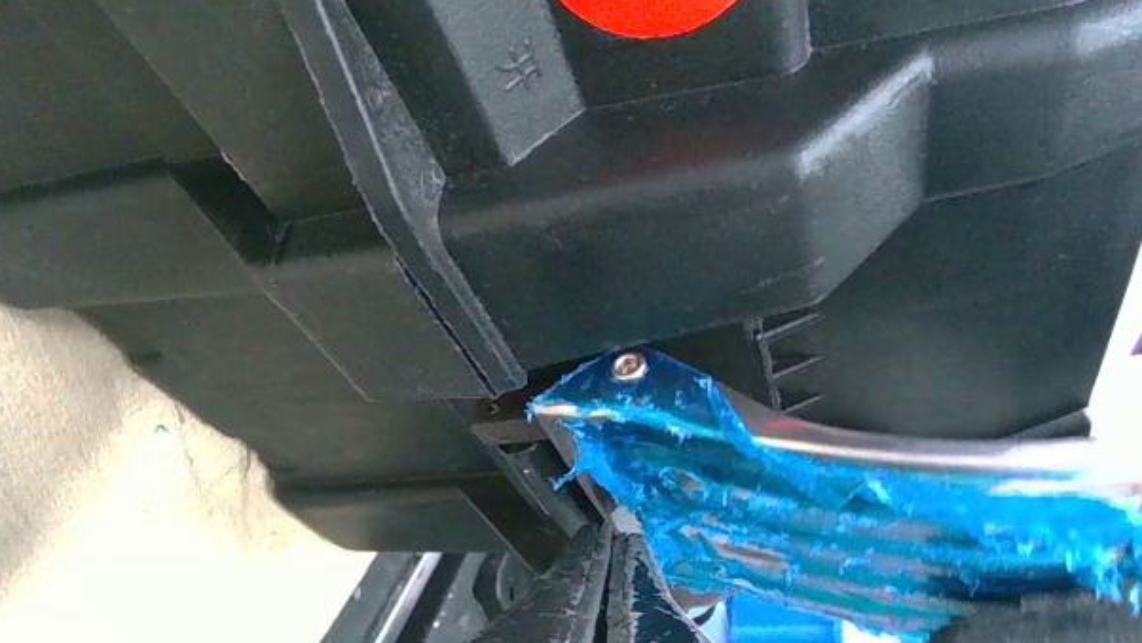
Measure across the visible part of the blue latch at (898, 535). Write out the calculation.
True size ≈ 8.7 cm
Opposite edges: (572, 443), (1139, 604)
Size in pixels = √((1139 - 572)² + (604 - 443)²) = 589 px
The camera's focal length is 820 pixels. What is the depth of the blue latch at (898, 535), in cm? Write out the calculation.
Distance from the camera = focal length × true size / size in pixels = 820 × 8.7 / 589 = 12.1 cm
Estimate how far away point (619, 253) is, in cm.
9.8
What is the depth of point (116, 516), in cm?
17.3
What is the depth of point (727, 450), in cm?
11.9
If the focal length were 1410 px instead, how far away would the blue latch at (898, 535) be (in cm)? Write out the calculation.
Distance from the camera = focal length × true size / size in pixels = 1410 × 8.7 / 589 = 20.8 cm
